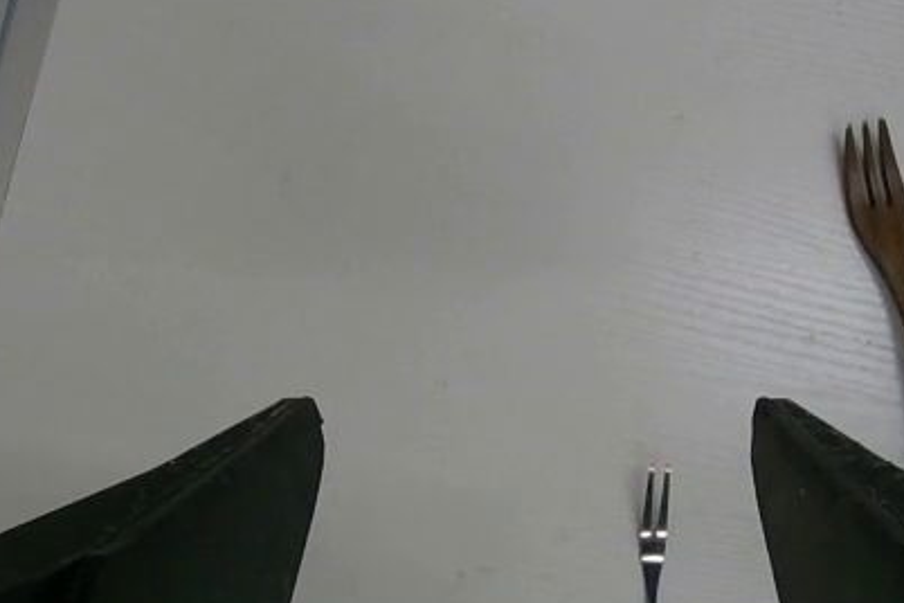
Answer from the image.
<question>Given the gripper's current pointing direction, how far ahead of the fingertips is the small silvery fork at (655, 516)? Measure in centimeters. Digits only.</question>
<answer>7.0</answer>
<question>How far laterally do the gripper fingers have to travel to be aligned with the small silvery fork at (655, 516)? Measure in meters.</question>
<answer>0.041 right</answer>
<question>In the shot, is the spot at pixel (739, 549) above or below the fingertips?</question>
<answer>below</answer>
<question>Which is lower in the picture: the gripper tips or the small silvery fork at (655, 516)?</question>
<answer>the small silvery fork at (655, 516)</answer>
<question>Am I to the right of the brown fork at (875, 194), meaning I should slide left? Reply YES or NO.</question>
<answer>NO</answer>
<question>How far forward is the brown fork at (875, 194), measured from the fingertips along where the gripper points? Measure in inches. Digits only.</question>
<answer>6.9</answer>
